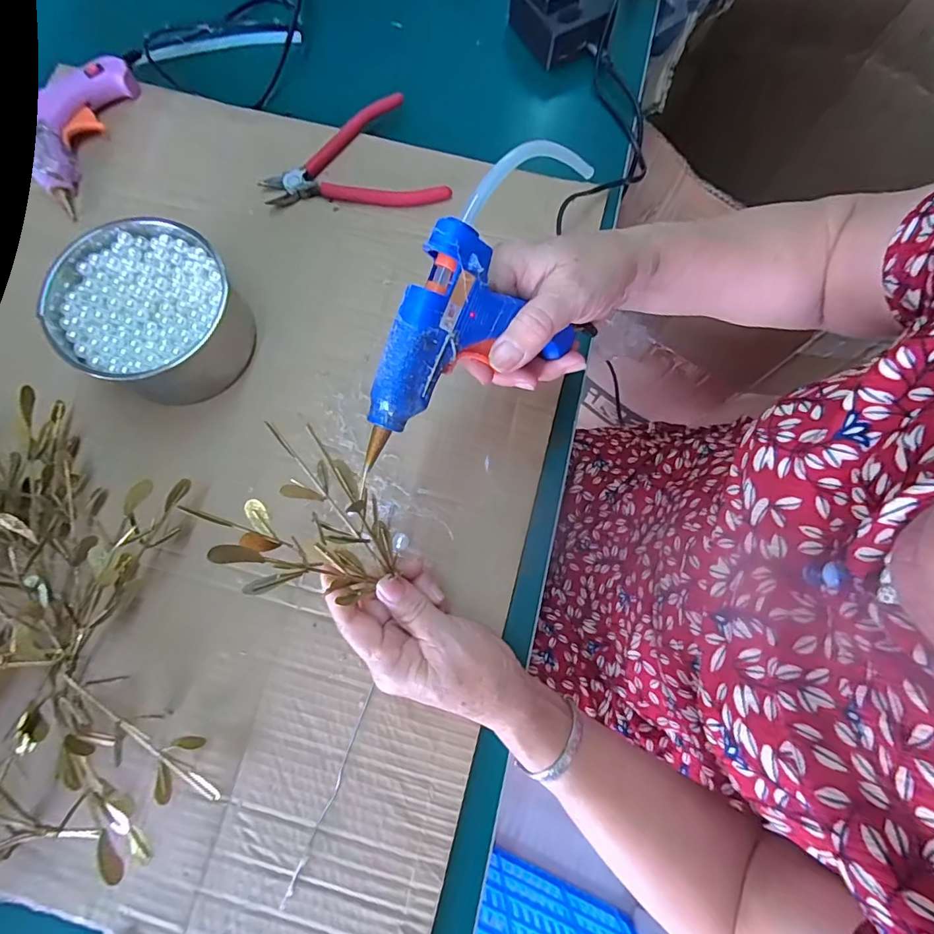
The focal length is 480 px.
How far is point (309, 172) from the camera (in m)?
0.406
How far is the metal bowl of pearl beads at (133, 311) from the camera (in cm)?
35.1
